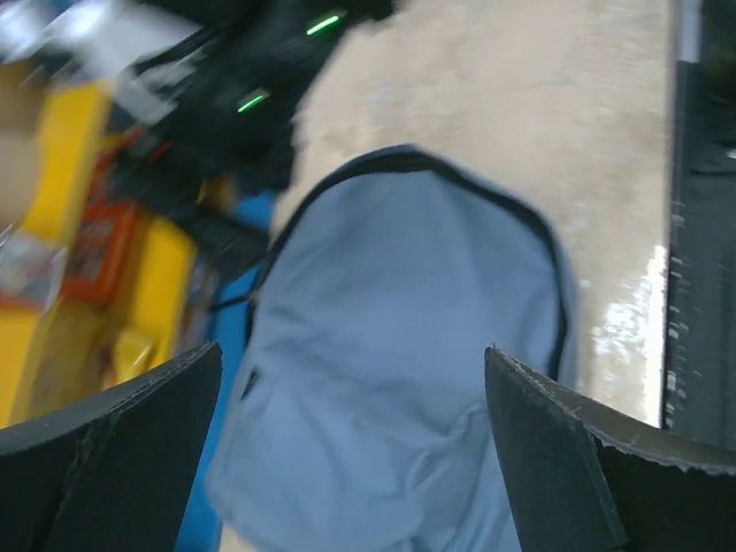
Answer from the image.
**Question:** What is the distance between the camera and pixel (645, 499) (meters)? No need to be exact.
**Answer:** 0.06 m

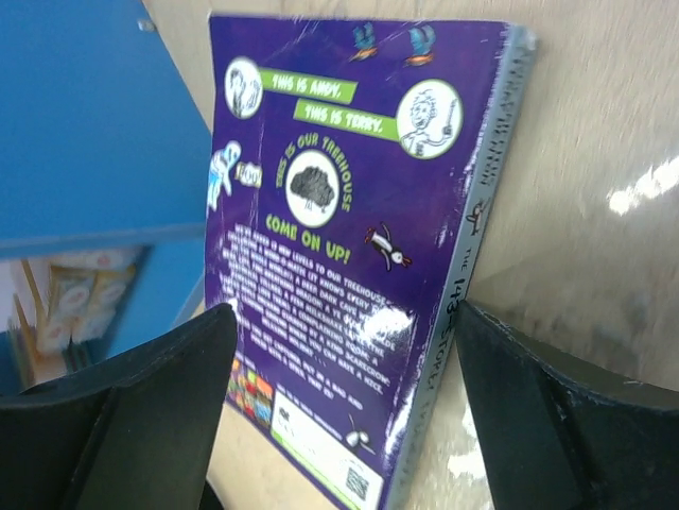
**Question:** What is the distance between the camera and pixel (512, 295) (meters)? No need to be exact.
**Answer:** 0.14 m

